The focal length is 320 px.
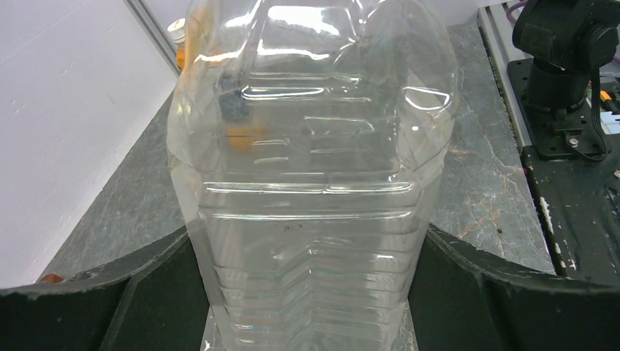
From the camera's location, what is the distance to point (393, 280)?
0.096 metres

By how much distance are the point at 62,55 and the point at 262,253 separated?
0.713 meters

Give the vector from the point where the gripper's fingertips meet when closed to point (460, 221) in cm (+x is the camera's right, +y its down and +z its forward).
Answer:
(16.4, 3.2, 20.3)

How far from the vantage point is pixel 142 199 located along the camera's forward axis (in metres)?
0.546

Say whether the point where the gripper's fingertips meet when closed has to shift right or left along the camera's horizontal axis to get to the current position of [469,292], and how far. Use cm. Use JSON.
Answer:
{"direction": "right", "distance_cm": 4.2}

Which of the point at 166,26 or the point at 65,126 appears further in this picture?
the point at 166,26

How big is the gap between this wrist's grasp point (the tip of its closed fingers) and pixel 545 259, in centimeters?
27.9

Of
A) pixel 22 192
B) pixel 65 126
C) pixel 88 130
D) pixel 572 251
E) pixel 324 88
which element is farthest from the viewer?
pixel 88 130

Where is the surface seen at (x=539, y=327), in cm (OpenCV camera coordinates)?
(4.1, 2.7, 5.6)

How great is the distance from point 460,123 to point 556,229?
0.608 feet

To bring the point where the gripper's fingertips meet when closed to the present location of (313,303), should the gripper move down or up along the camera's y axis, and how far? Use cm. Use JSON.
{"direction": "down", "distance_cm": 2.2}

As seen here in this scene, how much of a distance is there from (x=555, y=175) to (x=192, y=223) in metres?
0.404

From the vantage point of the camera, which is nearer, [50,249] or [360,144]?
[360,144]

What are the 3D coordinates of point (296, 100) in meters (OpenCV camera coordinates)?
(-0.005, -0.019, 0.079)

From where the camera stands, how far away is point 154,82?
77.2cm

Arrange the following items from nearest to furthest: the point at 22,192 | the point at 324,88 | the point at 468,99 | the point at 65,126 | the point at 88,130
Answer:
the point at 324,88 → the point at 468,99 → the point at 22,192 → the point at 65,126 → the point at 88,130

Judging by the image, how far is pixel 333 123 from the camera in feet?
0.261

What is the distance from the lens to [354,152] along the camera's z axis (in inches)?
3.17

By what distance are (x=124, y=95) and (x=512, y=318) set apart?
807mm

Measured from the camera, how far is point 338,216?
0.085 metres

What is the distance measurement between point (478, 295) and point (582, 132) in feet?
1.340

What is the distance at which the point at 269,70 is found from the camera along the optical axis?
7.9 centimetres

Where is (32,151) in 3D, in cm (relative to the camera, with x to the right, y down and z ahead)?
(-47.5, -4.2, 52.6)

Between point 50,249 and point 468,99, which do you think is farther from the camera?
point 50,249

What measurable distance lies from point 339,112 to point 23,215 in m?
0.648

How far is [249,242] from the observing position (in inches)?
3.50

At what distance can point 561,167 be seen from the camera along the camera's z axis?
0.357 metres
